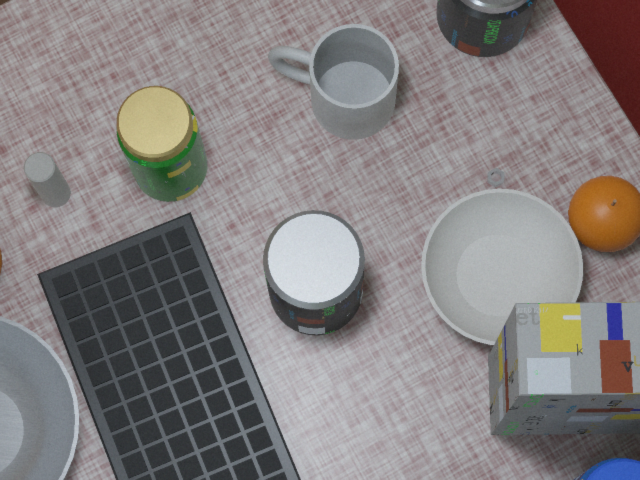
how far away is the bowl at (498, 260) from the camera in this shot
The depth is 1.27 m.
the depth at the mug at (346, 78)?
Roughly 1.30 m from the viewpoint.
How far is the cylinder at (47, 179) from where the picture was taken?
The camera is 1.21 m from the cylinder at (47, 179).
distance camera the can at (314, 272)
The camera is 1.16 m from the can at (314, 272).
